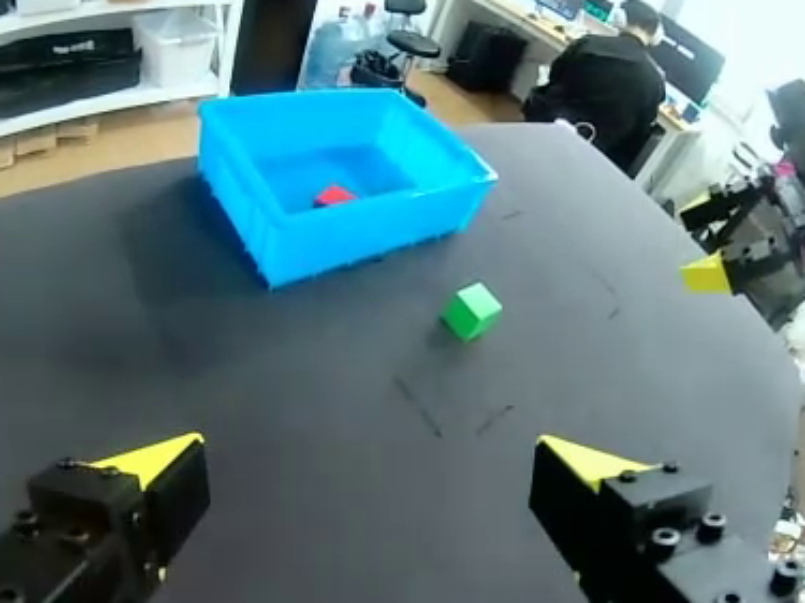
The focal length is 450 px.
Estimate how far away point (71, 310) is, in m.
0.265
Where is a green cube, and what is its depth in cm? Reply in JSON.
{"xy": [473, 310], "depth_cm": 33.2}
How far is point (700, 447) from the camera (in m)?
0.333
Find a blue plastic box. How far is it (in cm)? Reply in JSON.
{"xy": [273, 149], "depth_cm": 42.1}
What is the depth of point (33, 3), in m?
0.928
